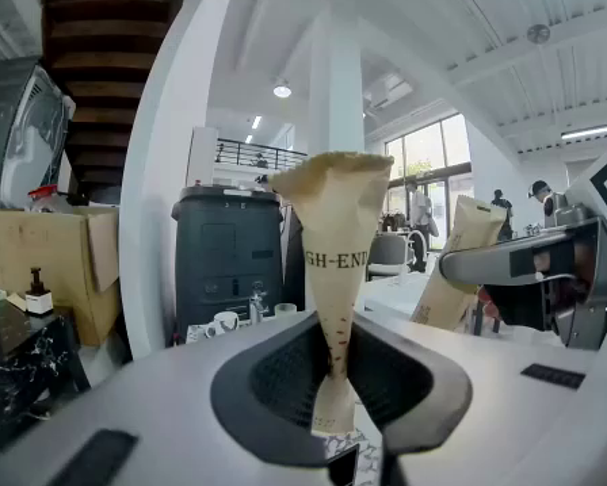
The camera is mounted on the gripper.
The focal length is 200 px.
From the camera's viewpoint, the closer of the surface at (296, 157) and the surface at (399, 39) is the surface at (399, 39).
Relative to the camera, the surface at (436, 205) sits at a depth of 5.27 m.
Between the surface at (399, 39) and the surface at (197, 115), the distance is 2.17 m.
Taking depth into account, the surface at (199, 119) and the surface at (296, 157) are 4.33 m apart.
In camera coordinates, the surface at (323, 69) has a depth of 0.84 m.
